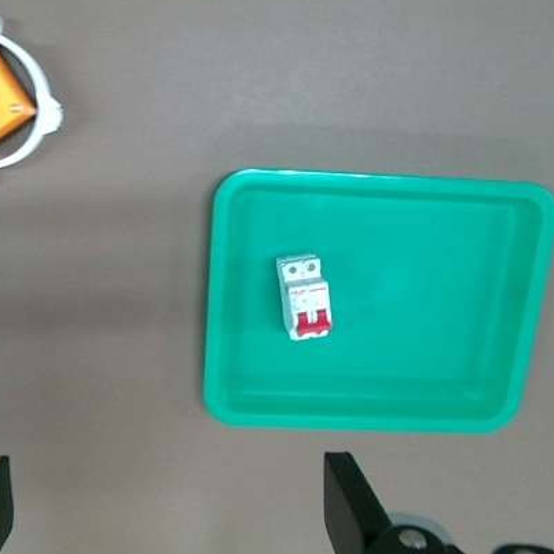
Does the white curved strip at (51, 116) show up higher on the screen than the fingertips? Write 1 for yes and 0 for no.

1

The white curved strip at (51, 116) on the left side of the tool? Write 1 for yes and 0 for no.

1

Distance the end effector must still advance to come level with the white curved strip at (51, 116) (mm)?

349

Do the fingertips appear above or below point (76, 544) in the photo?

above

